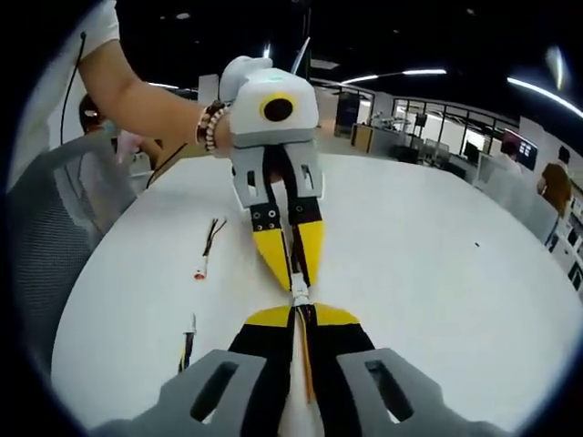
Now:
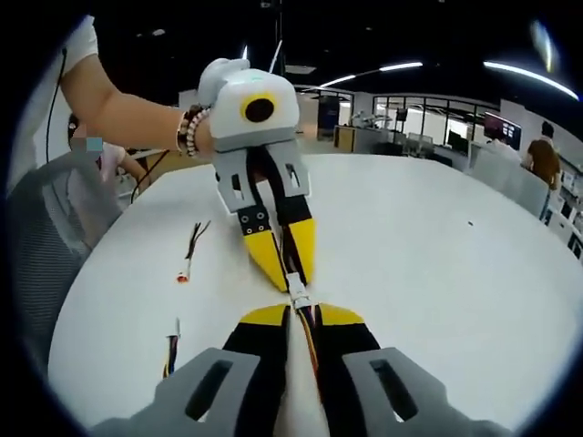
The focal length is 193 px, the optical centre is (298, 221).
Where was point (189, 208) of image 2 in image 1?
[205, 199]
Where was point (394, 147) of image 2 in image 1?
[411, 151]
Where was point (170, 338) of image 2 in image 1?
[187, 334]
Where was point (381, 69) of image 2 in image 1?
[404, 72]
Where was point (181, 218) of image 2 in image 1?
[197, 208]
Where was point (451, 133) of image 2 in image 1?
[468, 144]
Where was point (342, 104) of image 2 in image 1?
[362, 102]
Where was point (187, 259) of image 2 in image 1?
[204, 256]
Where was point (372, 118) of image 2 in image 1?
[391, 120]
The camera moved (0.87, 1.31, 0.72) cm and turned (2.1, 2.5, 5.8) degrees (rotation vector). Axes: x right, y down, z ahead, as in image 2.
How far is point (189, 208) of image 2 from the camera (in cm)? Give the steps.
Same point in image 1: (205, 199)
Lens distortion: too large to triangulate
Depth ≈ 26.1 cm
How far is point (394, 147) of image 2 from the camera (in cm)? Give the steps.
Same point in image 1: (411, 151)
Lens distortion: too large to triangulate
Depth ≈ 392.7 cm
